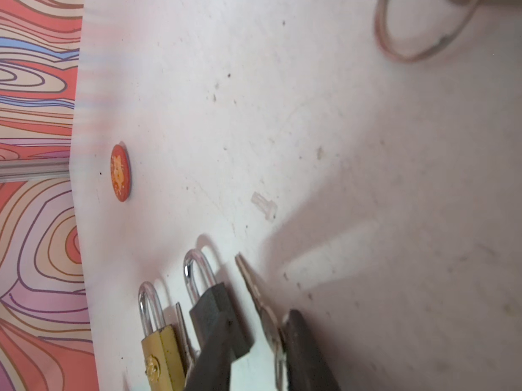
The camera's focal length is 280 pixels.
Suppose a haze effect is added that grows stronger toward the bottom of the picture; which of the red badge or the padlock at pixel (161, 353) looks hazier? -> the padlock
Which half of the picture (left or right) would you mask so that the padlock disappears? -> left
With a dark bar growing down from the image's top, would the padlock stay uncovered longer than the red badge? -> yes
